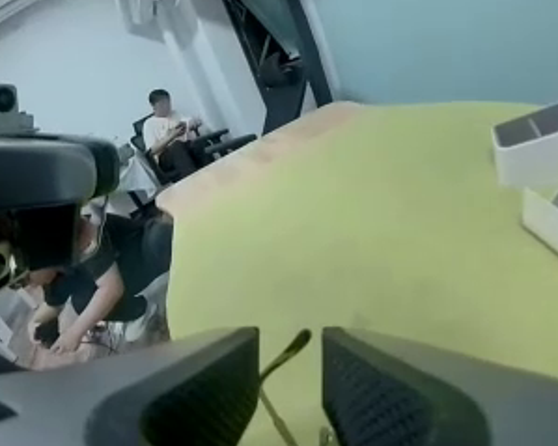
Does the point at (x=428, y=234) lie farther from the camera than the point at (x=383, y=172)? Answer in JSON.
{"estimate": false}
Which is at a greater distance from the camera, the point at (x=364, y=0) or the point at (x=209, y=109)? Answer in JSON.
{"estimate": "point at (x=209, y=109)"}
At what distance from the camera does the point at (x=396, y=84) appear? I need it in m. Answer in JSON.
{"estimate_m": 1.157}
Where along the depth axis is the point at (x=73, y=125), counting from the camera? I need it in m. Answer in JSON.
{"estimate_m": 2.435}
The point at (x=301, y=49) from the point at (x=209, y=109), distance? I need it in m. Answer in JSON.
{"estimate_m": 1.503}
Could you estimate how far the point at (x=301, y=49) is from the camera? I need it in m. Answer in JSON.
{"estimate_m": 1.434}
